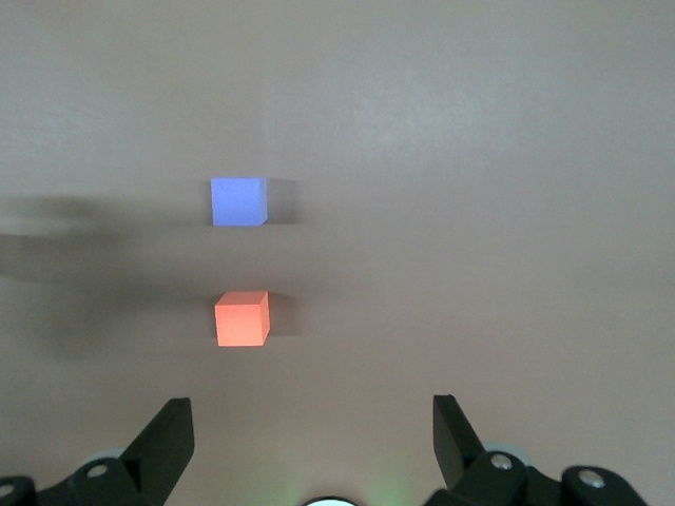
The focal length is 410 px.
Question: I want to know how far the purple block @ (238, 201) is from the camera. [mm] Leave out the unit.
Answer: 514

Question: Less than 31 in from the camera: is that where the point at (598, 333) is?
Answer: Yes.

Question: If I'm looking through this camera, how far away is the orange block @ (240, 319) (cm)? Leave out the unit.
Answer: 55.0

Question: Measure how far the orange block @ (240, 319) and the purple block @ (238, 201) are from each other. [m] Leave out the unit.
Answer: 0.159

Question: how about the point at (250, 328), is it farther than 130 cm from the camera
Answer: No.

